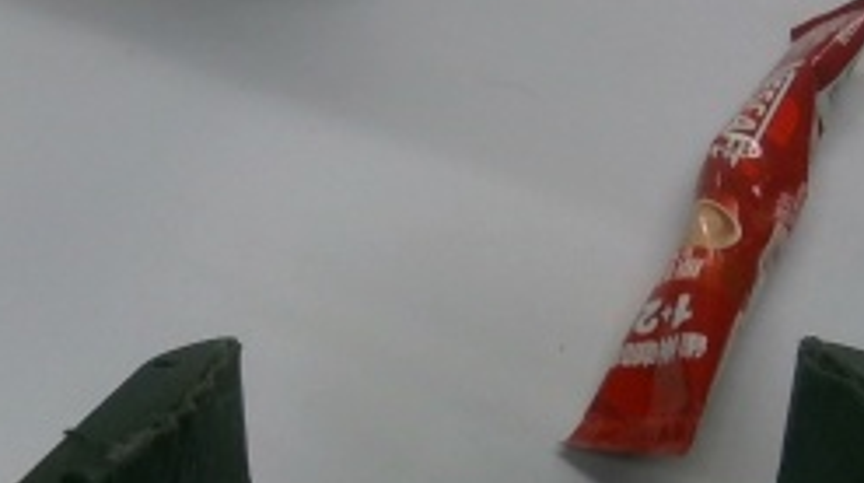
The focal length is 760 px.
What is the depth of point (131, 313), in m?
0.17
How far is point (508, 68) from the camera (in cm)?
21.1
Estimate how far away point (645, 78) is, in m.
0.21
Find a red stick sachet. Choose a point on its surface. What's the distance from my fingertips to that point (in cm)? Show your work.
Where the fingertips would meet: pixel (503, 373), depth ≈ 11.2 cm
Red stick sachet: pixel (641, 418), depth ≈ 13.5 cm
Ahead = object depth − fingertip depth = 13.5 − 11.2 = 2.3 cm
Right of the fingertips ≈ 2.7 cm
Down from the fingertips ≈ 0.9 cm
Total distance = √(ahead² + right² + down²) = √(2.3² + 2.7² + 0.9²) = 3.7 cm
